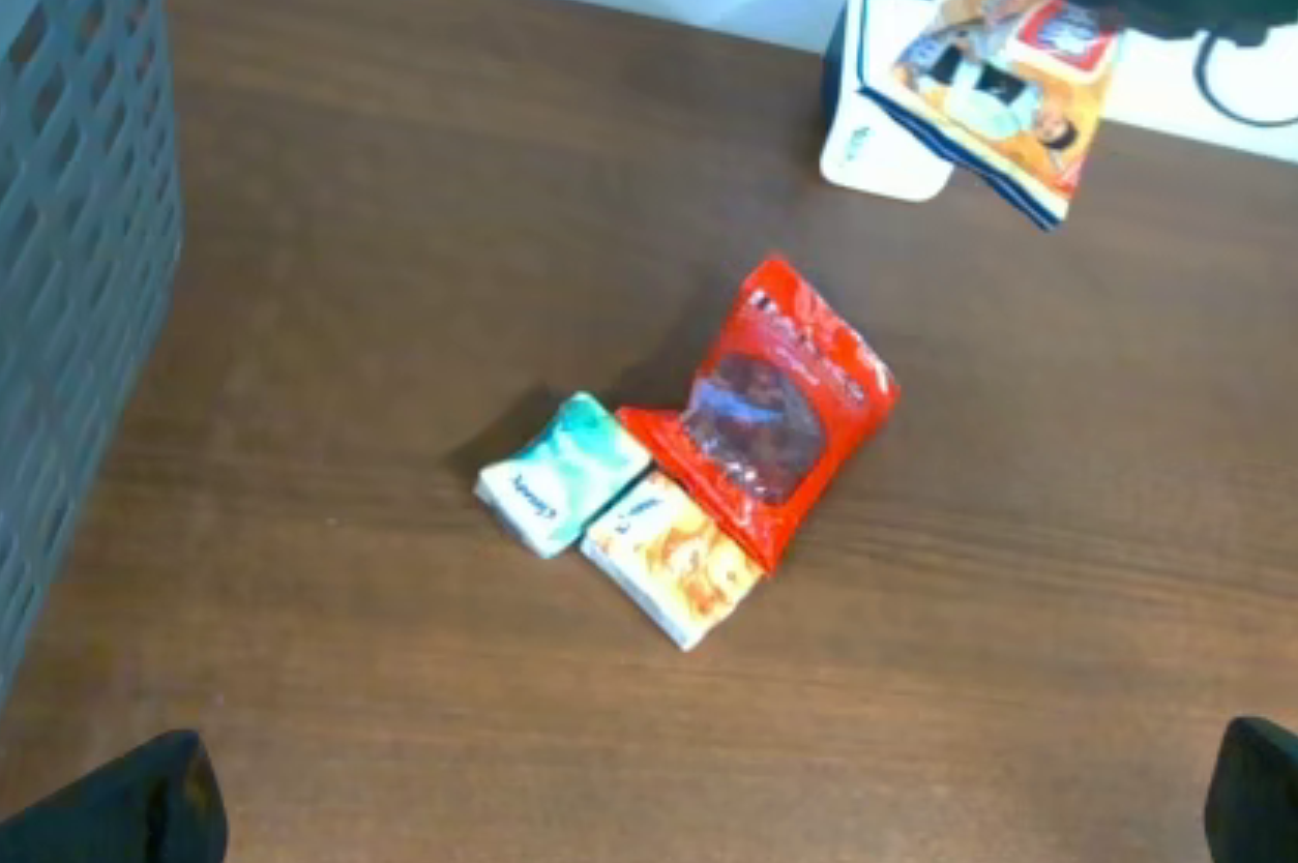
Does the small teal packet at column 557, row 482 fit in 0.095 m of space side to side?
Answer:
Yes.
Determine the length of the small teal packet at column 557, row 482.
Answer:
It comes to about 0.076 m.
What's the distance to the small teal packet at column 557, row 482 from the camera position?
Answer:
The small teal packet at column 557, row 482 sits about 0.487 m away.
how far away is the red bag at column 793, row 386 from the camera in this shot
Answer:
The camera is 0.547 m from the red bag at column 793, row 386.
